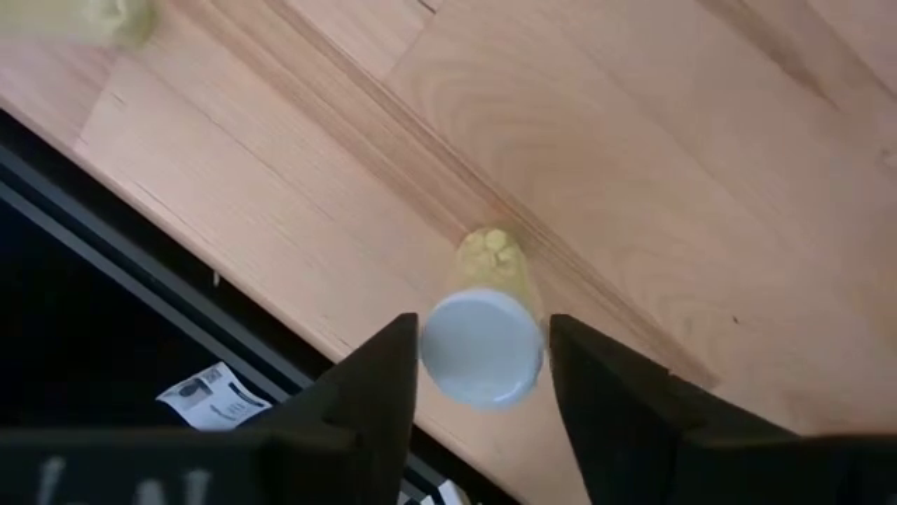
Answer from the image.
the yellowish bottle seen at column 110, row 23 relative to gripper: Left 11 cm, up 7 cm and forward 6 cm
